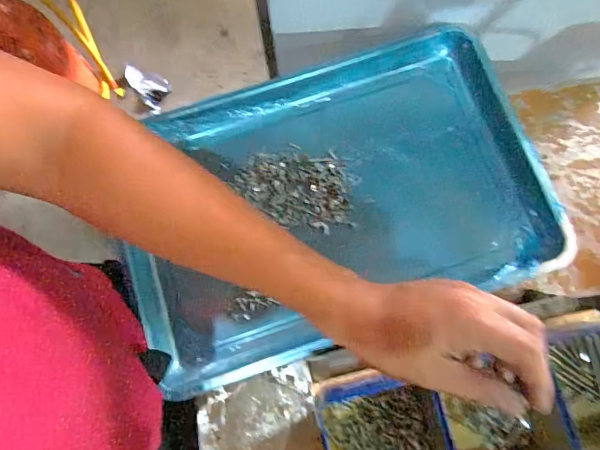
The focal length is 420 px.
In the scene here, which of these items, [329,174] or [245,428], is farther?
[329,174]

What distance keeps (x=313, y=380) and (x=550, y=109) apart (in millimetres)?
546

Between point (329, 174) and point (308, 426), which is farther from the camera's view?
point (329, 174)

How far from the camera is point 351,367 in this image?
504 millimetres

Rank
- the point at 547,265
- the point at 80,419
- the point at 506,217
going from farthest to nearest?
the point at 506,217 → the point at 547,265 → the point at 80,419

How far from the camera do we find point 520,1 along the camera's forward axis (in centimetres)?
58.5

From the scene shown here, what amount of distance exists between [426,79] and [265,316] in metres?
0.440

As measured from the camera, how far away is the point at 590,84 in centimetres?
66.1

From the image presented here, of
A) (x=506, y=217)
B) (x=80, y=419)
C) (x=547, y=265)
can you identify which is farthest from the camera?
(x=506, y=217)

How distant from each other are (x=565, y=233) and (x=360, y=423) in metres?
0.369

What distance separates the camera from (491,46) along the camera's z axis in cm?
67.9

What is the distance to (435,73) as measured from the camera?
651 millimetres

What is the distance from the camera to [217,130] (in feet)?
2.207

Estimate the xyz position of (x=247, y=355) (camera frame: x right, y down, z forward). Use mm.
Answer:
(-72, 181, 587)

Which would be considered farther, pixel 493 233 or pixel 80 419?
pixel 493 233

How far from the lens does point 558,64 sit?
2.294 ft

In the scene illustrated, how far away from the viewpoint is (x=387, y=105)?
67.3cm

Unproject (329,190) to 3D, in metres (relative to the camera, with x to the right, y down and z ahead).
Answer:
(0.044, -0.051, 0.635)

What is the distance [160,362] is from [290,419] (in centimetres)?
19.6

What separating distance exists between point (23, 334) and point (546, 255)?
0.586 meters

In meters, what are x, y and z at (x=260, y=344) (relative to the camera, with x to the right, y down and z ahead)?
(-0.055, 0.167, 0.591)

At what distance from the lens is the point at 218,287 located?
60.6 centimetres

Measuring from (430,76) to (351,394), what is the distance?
483 mm
